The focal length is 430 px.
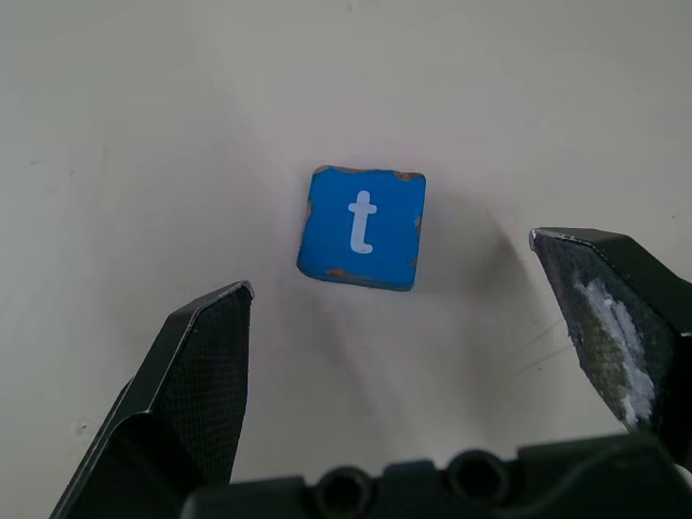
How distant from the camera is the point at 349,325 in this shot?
0.115 m

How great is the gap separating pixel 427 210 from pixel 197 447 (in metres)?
0.083

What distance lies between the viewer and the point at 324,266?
4.32 inches

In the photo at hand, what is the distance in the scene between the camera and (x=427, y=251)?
0.387 ft

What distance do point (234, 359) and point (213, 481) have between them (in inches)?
0.93

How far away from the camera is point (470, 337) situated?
111 millimetres

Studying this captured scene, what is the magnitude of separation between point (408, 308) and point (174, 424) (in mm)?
67

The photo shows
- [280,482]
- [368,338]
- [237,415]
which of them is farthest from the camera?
[368,338]

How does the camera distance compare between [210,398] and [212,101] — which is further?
[212,101]

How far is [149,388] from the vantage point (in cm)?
6.4

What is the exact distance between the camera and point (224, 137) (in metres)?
0.136

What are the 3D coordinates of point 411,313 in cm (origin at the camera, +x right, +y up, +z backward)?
(1.9, -1.4, -11.4)

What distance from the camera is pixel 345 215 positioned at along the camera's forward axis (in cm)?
11.2

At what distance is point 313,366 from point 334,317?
0.014m

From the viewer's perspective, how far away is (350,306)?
117 mm

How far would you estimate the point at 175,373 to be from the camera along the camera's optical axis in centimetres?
6.8

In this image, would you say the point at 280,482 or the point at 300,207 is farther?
the point at 300,207

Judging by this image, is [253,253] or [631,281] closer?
[631,281]

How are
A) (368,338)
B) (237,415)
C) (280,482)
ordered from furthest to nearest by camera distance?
(368,338) → (237,415) → (280,482)

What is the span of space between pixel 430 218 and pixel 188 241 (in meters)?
0.072

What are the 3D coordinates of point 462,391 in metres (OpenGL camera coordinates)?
(0.031, -0.034, -0.109)

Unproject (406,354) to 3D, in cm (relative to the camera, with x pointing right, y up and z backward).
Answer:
(1.7, -2.5, -11.2)
